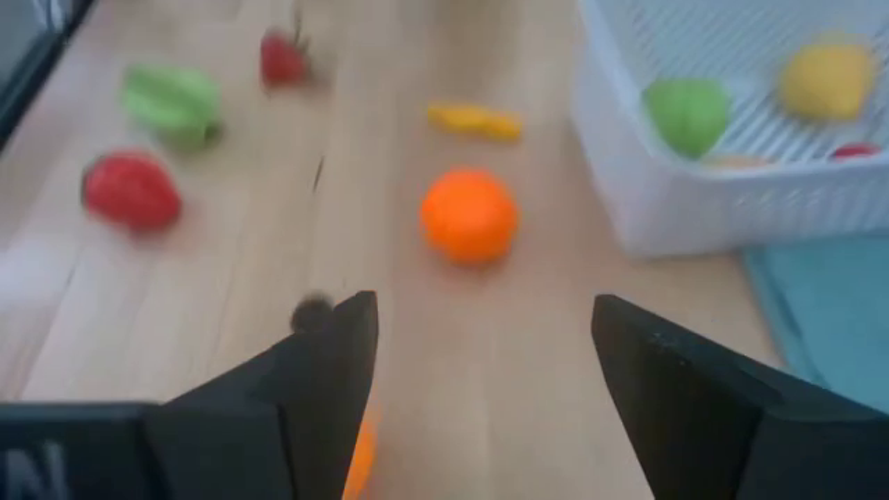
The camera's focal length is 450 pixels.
- If you slide a card upward over the picture from the bottom, which of the orange fruit seen at (467,210) or the green ball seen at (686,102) disappears later?
= the green ball
- Which border of the frame, left or right, lies nearest the green ball?
= right
- If the camera pans left, does the green ball leave the frame later or earlier than whatever is at the centre right now?
= earlier
- Which border of the frame, right or left, lies nearest the basket seen at (686,209)?
= right
